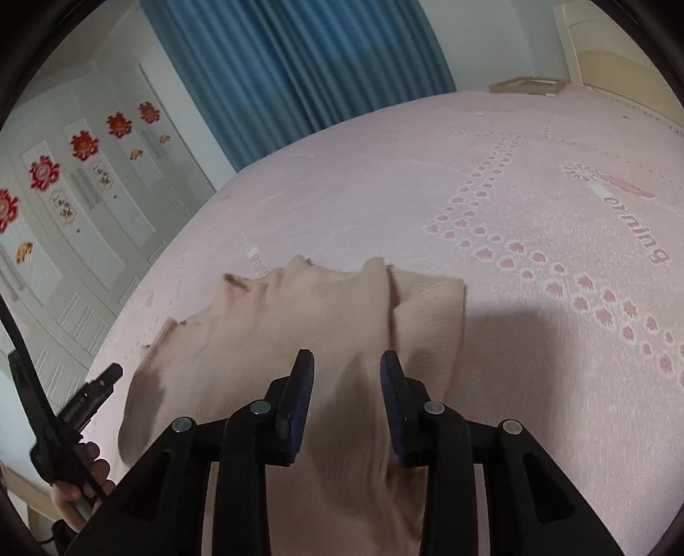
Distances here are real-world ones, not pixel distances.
The Euclidean distance from the point at (124, 256) to the point at (187, 306) measures 147.8 cm.
Measured from the camera, the farther of the point at (416, 324) and the point at (389, 153) is the point at (389, 153).
Of the point at (217, 99) and the point at (273, 259), the one farther from the camera is the point at (217, 99).
The estimated depth of the point at (124, 256) from the camera is 126.8 cm.
